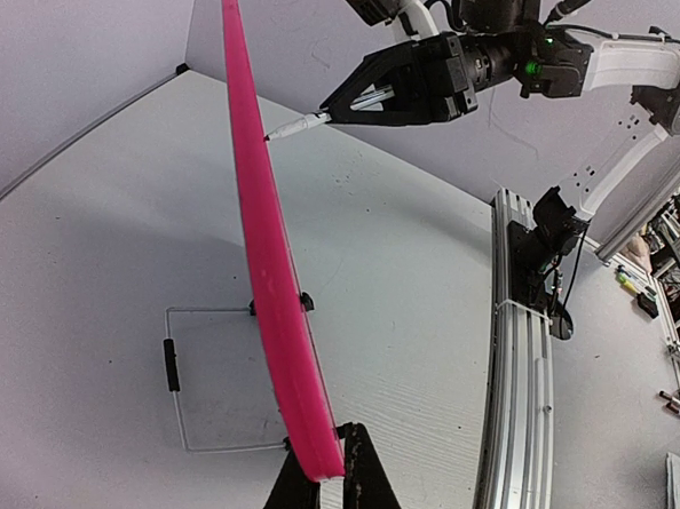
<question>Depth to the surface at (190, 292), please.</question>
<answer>424 mm or so.</answer>
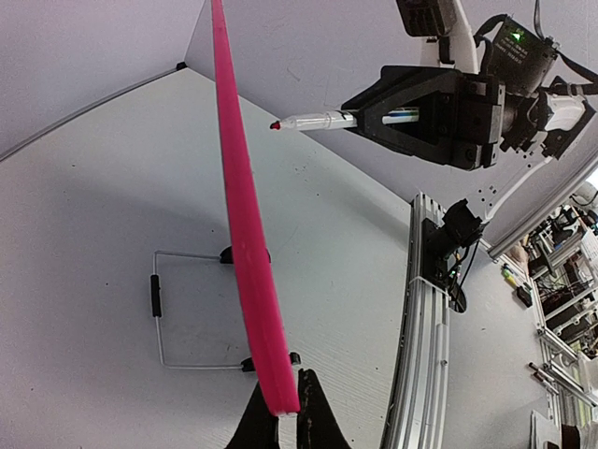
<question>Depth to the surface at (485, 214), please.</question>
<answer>549 mm or so.</answer>
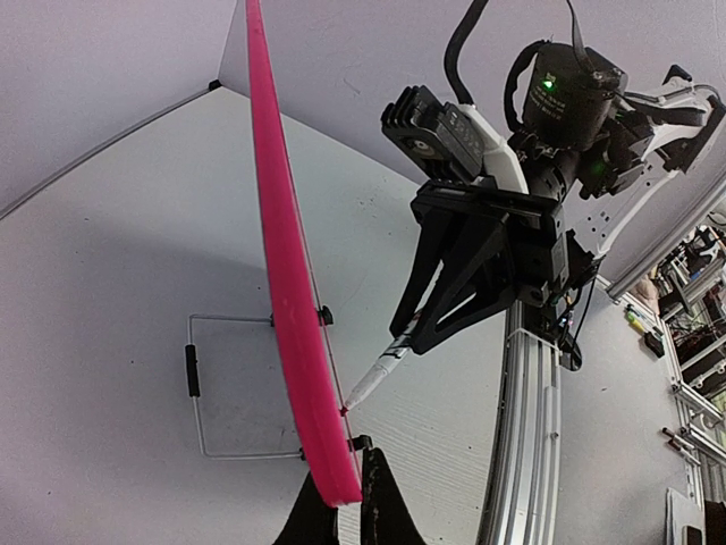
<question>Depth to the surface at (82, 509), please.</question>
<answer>233 mm or so.</answer>
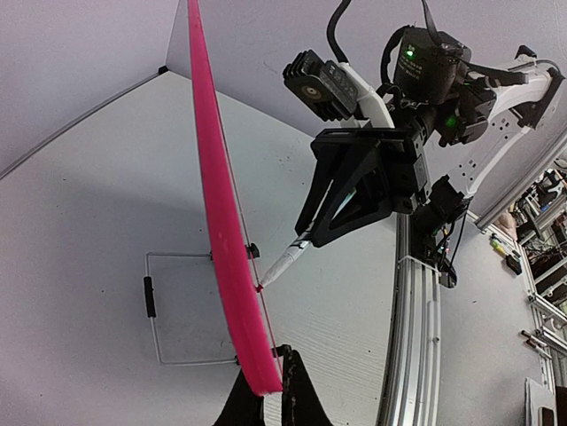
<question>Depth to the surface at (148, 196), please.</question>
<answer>467 mm or so.</answer>
